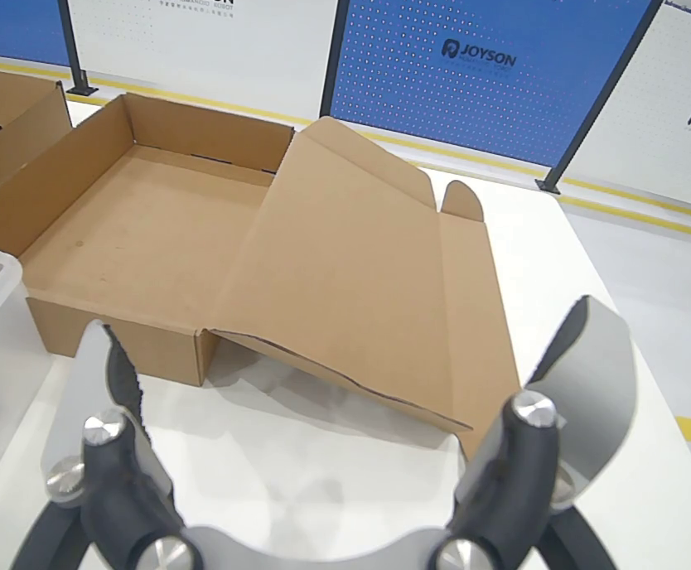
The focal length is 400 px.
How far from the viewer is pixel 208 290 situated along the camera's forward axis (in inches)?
14.05

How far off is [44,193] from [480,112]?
2444 millimetres

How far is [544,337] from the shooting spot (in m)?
0.410

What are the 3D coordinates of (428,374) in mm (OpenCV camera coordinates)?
(69, 75, 329)

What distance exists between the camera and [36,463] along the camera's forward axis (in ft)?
0.757

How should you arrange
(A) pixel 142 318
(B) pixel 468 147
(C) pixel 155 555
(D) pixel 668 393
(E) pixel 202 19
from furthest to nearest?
(B) pixel 468 147
(E) pixel 202 19
(D) pixel 668 393
(A) pixel 142 318
(C) pixel 155 555

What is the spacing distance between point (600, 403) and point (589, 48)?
2647 mm

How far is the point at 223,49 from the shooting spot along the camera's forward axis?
7.240ft

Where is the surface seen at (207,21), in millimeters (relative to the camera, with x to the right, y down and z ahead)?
(-743, -1426, 2118)

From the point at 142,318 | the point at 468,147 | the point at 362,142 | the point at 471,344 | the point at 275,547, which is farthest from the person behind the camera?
the point at 468,147

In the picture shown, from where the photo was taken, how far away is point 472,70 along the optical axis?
220.7 centimetres

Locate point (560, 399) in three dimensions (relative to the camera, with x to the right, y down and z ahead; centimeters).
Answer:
(4.7, 2.5, 8.7)

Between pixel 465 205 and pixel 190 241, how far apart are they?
0.343 meters

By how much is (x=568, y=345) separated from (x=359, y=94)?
98.74 inches

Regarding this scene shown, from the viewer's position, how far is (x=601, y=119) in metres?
2.323

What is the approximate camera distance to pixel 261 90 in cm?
236.1

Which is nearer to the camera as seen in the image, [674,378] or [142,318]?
[142,318]

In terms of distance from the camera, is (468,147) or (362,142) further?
(468,147)

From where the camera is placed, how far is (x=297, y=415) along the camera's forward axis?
294 mm

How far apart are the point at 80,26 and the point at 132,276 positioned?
2672 millimetres

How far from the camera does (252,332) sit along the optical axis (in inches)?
10.33

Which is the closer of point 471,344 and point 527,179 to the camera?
point 471,344

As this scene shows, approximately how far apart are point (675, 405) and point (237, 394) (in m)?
1.769
